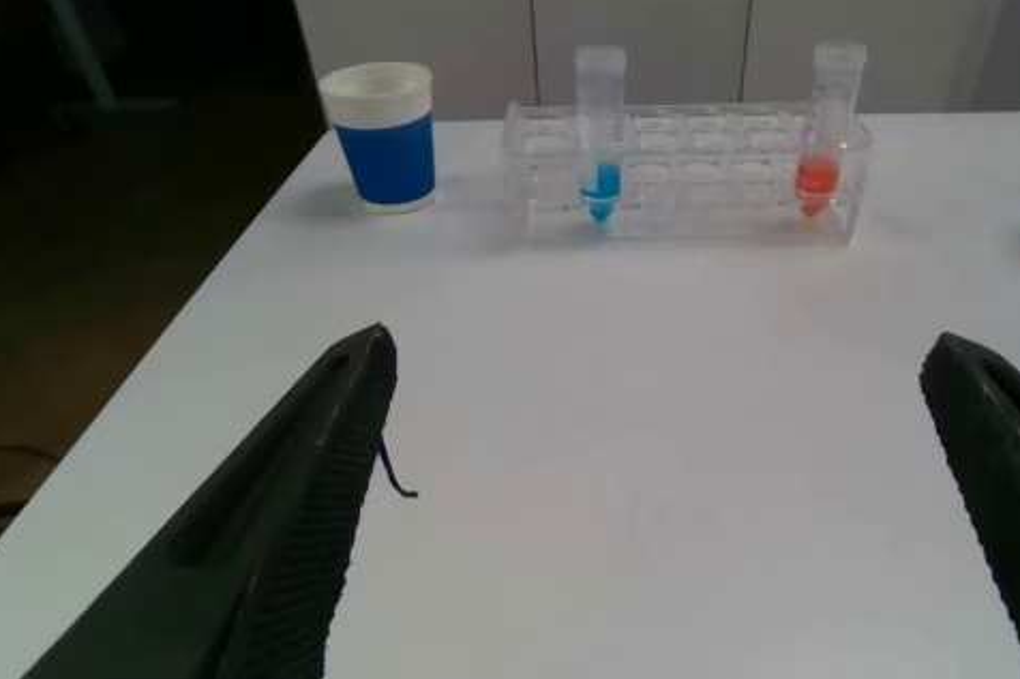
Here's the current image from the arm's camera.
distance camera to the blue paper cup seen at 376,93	50.6 centimetres
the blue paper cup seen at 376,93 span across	6.4 centimetres
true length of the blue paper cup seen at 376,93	10.7 centimetres
